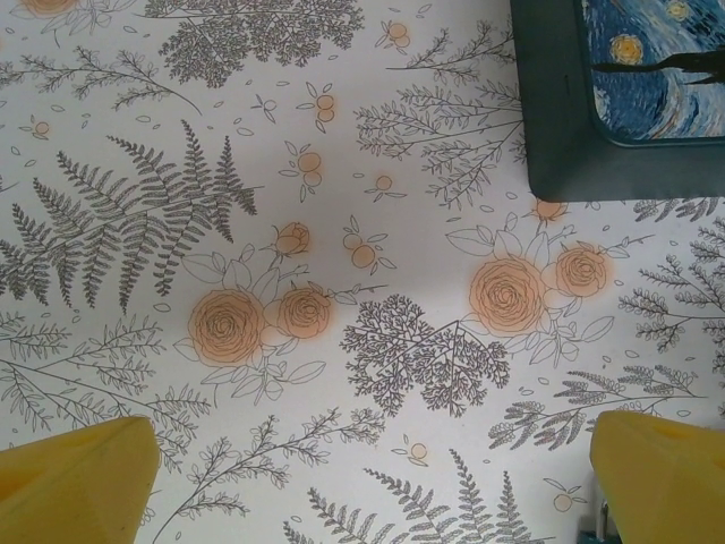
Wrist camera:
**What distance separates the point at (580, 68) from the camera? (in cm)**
Roughly 17.0 centimetres.

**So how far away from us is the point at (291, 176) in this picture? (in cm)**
Roughly 24.3 centimetres from the viewpoint.

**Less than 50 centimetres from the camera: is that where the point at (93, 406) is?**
yes

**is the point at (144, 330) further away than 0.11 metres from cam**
yes

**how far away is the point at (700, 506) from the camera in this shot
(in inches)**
I'd say 2.6 inches.

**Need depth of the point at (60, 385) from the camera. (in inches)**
Roughly 8.9 inches from the viewpoint.

